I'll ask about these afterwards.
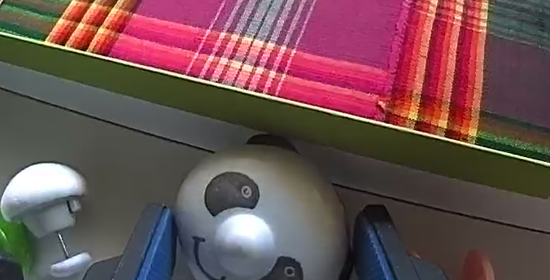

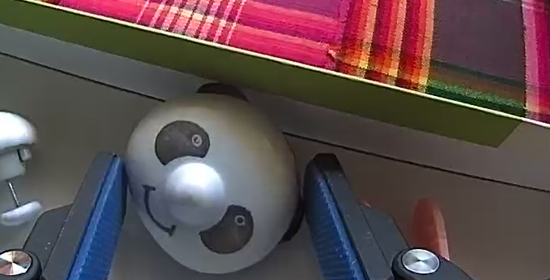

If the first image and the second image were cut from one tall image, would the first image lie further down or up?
Up.
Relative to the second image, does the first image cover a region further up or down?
Up.
